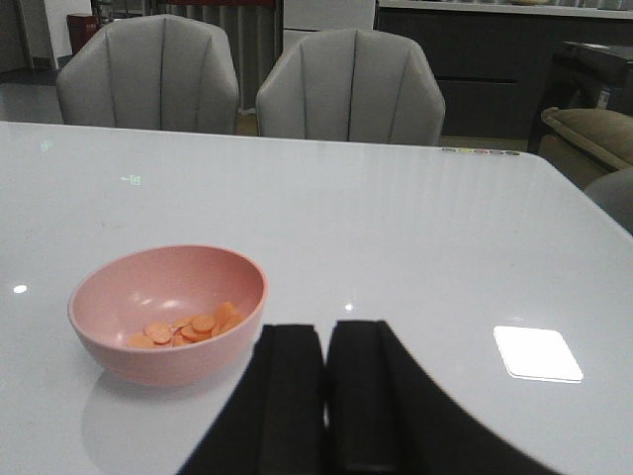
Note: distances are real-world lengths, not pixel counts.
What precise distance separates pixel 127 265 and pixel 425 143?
0.97 m

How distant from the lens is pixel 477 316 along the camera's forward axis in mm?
437

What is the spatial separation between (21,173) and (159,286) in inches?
16.79

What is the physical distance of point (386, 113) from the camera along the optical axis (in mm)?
1299

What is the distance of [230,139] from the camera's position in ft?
2.93

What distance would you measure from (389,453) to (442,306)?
15.18 inches

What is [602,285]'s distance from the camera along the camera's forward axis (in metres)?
0.49

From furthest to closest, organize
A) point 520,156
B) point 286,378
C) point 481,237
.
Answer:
point 520,156, point 481,237, point 286,378

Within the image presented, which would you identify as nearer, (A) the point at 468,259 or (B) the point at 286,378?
(B) the point at 286,378

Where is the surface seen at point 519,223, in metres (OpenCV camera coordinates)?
(0.261, -0.004, 0.620)

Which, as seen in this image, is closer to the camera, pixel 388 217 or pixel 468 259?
pixel 468 259

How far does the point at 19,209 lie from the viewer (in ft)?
1.95

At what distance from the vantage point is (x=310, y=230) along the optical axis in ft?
1.89

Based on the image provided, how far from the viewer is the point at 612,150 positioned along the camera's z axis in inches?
50.41

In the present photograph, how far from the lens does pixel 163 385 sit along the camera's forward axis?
1.025ft

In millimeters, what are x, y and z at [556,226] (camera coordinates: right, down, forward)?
(304, 0, 616)

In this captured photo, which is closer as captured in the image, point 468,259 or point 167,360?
point 167,360

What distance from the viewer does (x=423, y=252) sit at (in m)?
0.54

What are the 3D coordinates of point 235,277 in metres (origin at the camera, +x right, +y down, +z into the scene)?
(-0.065, 0.043, 0.404)

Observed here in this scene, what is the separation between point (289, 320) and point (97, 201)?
0.35 m

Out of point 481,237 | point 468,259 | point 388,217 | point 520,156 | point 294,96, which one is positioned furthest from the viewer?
point 294,96

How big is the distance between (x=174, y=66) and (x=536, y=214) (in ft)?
3.53

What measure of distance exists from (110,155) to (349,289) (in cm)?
50.8
